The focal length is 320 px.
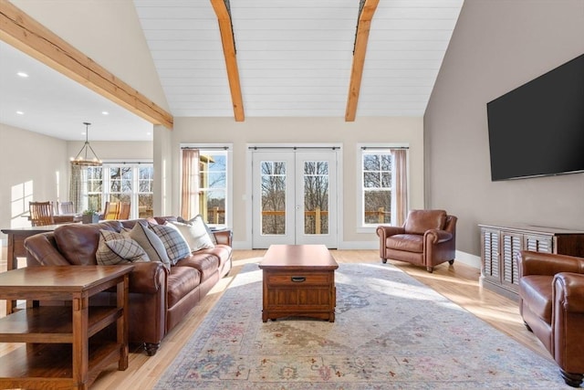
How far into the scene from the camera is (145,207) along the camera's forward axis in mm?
8781

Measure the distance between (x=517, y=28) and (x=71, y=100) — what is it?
268 inches

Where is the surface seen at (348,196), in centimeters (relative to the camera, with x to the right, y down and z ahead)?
(117, 4, 666)

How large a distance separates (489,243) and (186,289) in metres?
3.45

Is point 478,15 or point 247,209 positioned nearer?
point 478,15

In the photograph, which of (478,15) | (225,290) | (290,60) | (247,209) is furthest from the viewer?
(247,209)

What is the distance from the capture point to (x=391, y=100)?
6.36m

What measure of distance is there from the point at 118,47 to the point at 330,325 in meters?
4.52

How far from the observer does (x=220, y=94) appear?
243 inches

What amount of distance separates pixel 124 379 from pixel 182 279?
0.89 meters

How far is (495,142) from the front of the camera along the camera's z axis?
418 centimetres

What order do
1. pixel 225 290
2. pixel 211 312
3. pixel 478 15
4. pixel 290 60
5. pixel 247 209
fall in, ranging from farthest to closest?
pixel 247 209 → pixel 290 60 → pixel 478 15 → pixel 225 290 → pixel 211 312

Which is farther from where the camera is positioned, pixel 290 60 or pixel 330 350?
pixel 290 60

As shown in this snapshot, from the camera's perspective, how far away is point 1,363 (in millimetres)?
1683

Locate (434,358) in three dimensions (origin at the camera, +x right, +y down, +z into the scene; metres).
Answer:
(0.96, 1.10, 2.14)

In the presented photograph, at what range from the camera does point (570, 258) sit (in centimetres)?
243

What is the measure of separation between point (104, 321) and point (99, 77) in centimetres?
329

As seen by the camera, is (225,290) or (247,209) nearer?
(225,290)

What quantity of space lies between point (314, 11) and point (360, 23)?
2.44 ft

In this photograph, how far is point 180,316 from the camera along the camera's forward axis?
2.60 meters

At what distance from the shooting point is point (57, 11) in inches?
127

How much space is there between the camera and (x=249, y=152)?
6.62 m

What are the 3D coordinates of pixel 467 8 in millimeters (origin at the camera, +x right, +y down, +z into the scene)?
(2711, -2873, 4910)
